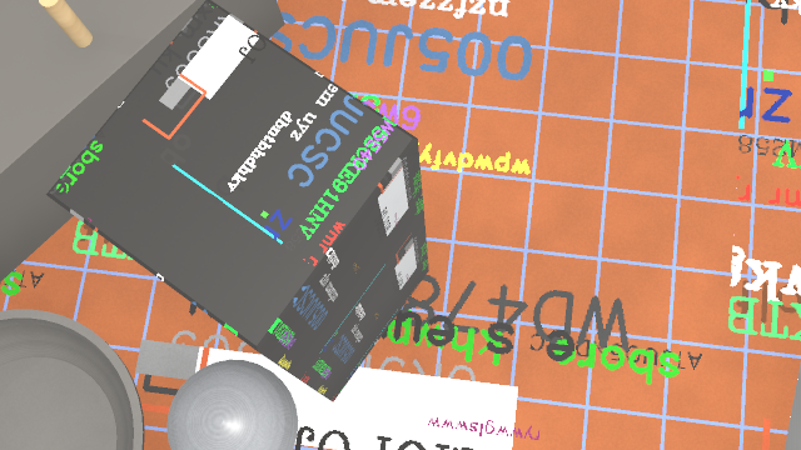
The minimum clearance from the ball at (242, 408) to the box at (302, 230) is 0.4 centimetres.
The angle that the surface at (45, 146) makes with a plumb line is 0°.
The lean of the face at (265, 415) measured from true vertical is 49°.
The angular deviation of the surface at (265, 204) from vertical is 90°.
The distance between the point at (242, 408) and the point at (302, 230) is 11.6 centimetres.
